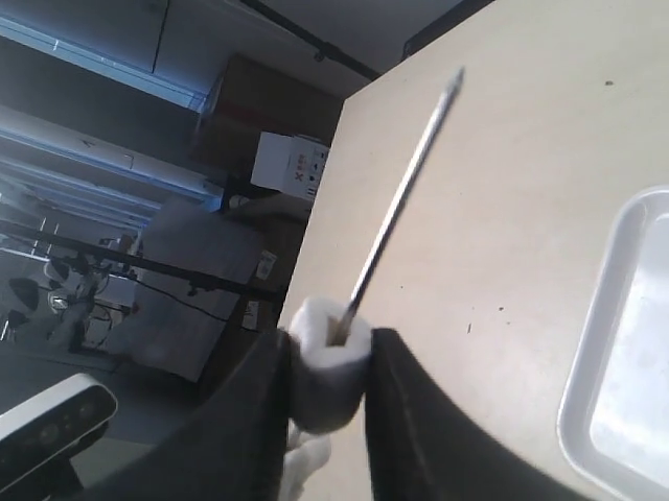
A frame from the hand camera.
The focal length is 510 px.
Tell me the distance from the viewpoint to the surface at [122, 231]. I'd say 395.0 cm.
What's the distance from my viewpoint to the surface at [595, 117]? Looks like 42.6 cm.
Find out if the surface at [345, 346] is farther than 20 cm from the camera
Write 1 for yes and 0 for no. 0
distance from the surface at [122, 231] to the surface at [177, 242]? I get 220.0 cm.
